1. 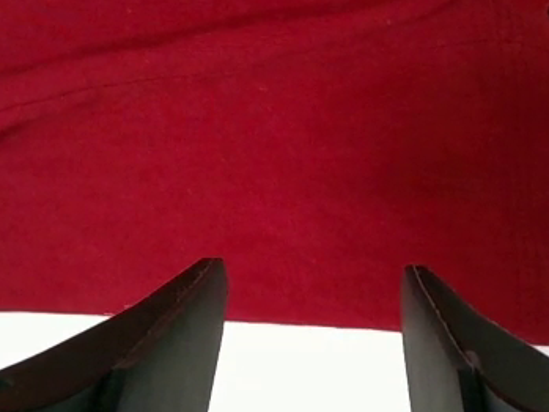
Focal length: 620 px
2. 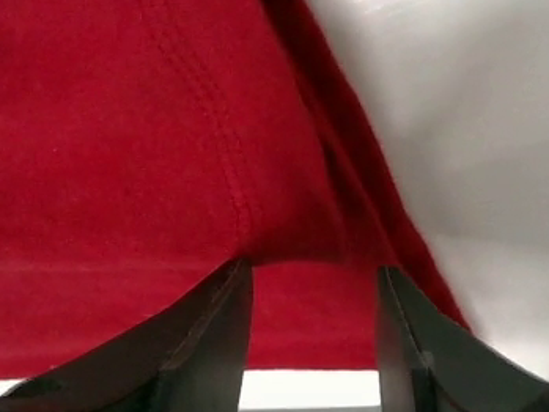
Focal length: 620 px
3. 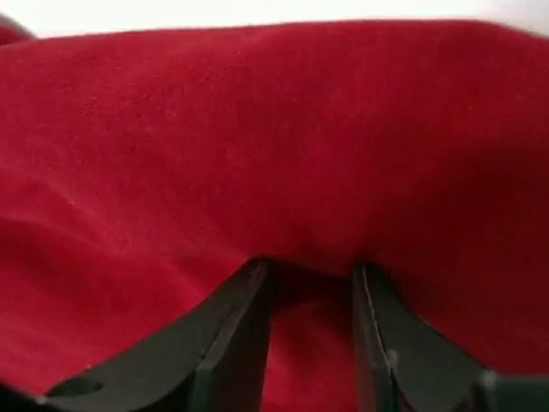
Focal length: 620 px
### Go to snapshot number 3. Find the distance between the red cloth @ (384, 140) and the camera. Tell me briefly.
12.0 cm, roughly.

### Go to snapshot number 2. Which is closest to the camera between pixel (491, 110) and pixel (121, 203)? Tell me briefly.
The closer one is pixel (491, 110).

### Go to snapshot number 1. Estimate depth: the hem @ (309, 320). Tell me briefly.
It's about 26.3 cm away.

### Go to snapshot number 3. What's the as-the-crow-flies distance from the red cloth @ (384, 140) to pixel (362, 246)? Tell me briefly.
Just about 2.6 cm.

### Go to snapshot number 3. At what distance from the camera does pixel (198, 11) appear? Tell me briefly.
Close to 12.9 cm.

